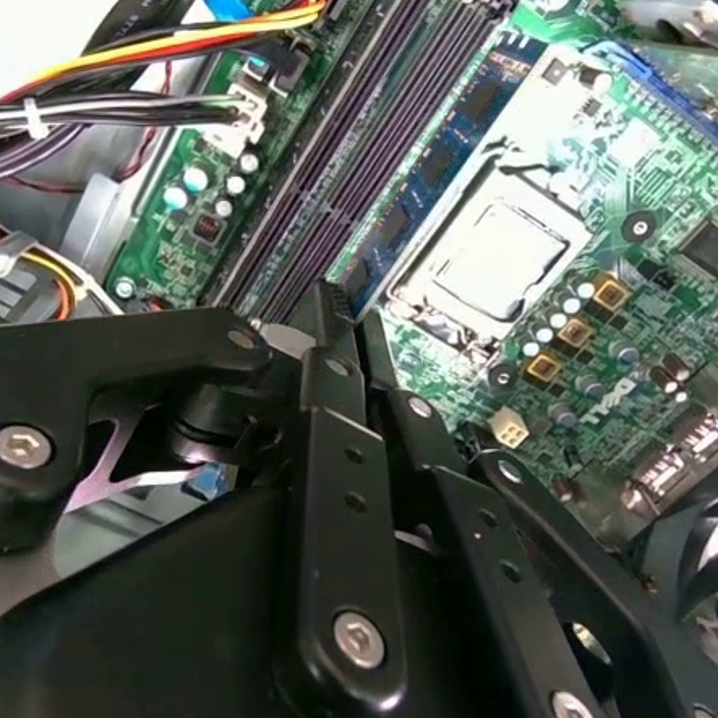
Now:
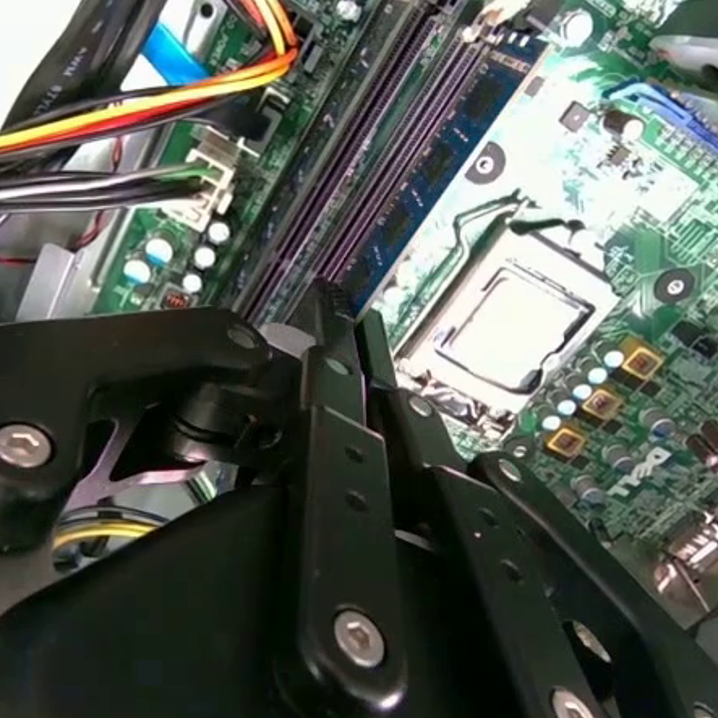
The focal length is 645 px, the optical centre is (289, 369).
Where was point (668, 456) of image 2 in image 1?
[633, 386]
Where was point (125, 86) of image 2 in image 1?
[185, 20]
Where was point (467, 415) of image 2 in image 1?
[458, 342]
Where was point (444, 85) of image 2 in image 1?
[445, 40]
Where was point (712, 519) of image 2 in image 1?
[672, 448]
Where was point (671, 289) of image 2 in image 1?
[636, 230]
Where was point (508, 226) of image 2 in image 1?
[496, 167]
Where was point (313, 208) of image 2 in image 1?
[330, 145]
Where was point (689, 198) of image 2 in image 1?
[652, 148]
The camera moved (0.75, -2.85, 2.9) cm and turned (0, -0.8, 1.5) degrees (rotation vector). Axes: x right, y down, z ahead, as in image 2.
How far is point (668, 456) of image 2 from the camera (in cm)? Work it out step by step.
Same point in image 1: (633, 386)
Lens distortion: small
With the camera's turn undone = (633, 386) rotated by (0, 0.8, -1.5) degrees = (645, 377)
Shift in y = 377 - 456 = -79 px
Pixels from centre = 377 - 369 = 8 px
Depth = (focal length * move down - pixels from centre * move ahead) / shift = (645 * (-2.85) - 8 * 2.9) / (-79) = (-1838.25 - 23.2) / (-79) = -1861.45 / (-79) = 23.6 cm
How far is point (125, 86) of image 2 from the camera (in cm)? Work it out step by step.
Same point in image 1: (185, 20)
Lens distortion: small
With the camera's turn undone = (185, 20) rotated by (0, 0.8, -1.5) degrees = (185, 24)
Shift in y = 24 - 86 = -62 px
Pixels from centre = 24 - 369 = -345 px
Depth = (focal length * move down - pixels from centre * move ahead) / shift = (645 * (-2.85) - (-345) * 2.9) / (-62) = (-1838.25 - (-1000.5)) / (-62) = -837.75 / (-62) = 13.5 cm
